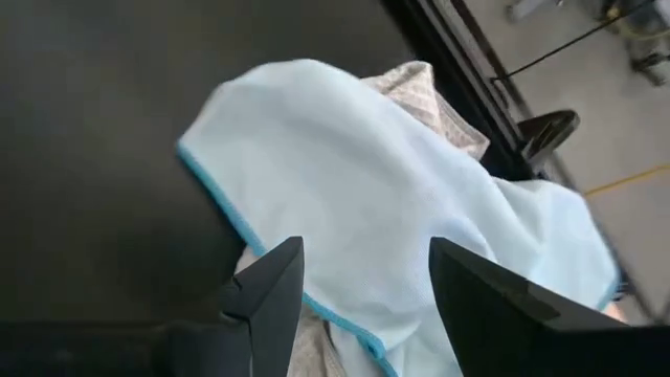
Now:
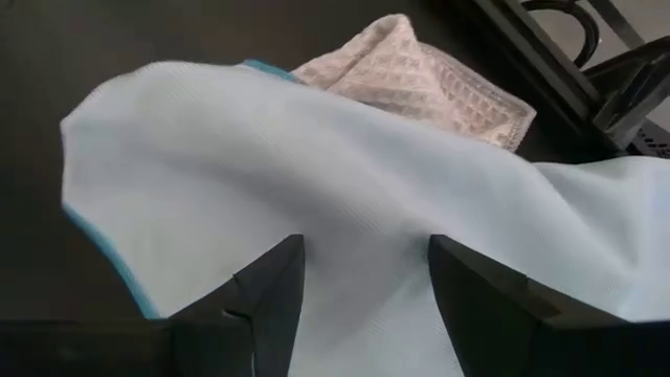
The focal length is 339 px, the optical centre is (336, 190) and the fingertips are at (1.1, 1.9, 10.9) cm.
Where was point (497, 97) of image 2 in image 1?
[466, 128]
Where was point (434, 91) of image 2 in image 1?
[436, 114]
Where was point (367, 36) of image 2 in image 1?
[402, 71]
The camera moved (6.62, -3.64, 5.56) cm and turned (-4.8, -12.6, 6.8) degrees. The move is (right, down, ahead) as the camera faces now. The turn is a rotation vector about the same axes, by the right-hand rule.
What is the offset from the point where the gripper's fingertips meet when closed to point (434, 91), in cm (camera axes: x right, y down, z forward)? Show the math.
Match in image 1: (436, 114)
Lens distortion: small
With the camera's turn undone = (436, 114) rotated by (4.8, 12.6, -6.8) degrees = (515, 57)
Disparity in x = 515 - 434 = 81 px
Pixels from centre = 515 - 336 = 179 px
Depth = (focal length × move right - pixels from centre × move ahead) / disparity = (339 × 6.62 - 179 × 5.56) / 81 = (2244.18 - 995.24) / 81 = 1248.94 / 81 = 15.4 cm
Right of the camera = (x - centre x) × depth / focal length = (434 - 336) × 15.4 / 339 = 4.5 cm
Down from the camera = (y - centre y) × depth / focal length = (91 - 190) × 15.4 / 339 = -4.5 cm
From the fingertips = (right, down, depth) - fingertips = (4.5, -4.5, 15.4) - (1.1, 1.9, 10.9) = (3.4, -6.4, 4.5) cm
Would the fingertips close on that exact spot? no
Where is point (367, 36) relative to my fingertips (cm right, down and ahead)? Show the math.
Match in image 1: (402, 71)
Lens distortion: small
With the camera's turn undone = (402, 71) rotated by (4.8, 12.6, -6.8) degrees = (470, 16)
Disparity in x = 470 - 367 = 103 px
Pixels from centre = 470 - 336 = 134 px
Depth = (focal length × move right - pixels from centre × move ahead) / disparity = (339 × 6.62 - 134 × 5.56) / 103 = (2244.18 - 745.04) / 103 = 1499.14 / 103 = 14.6 cm
Right of the camera = (x - centre x) × depth / focal length = (367 - 336) × 14.6 / 339 = 1.3 cm
Down from the camera = (y - centre y) × depth / focal length = (36 - 190) × 14.6 / 339 = -6.6 cm
From the fingertips = (right, down, depth) - fingertips = (1.3, -6.6, 14.6) - (1.1, 1.9, 10.9) = (0.2, -8.5, 3.7) cm
Would the fingertips close on that exact spot? no
